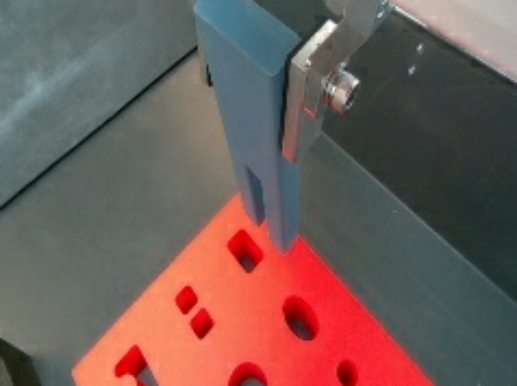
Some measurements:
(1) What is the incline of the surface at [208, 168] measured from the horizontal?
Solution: 0°
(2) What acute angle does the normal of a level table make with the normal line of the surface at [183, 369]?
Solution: 1°
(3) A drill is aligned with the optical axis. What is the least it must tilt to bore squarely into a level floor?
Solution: 32°
